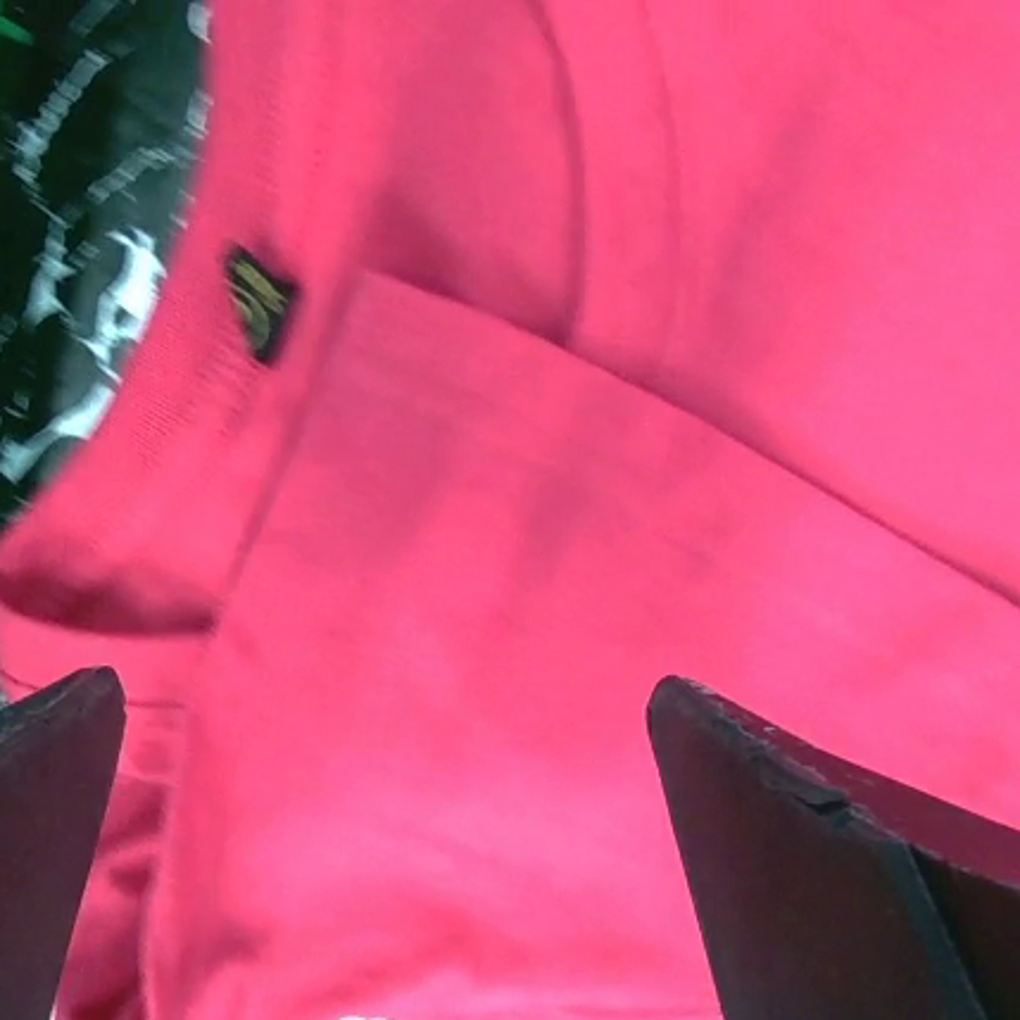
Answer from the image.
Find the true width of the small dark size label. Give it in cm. Roughly 1.1 centimeters
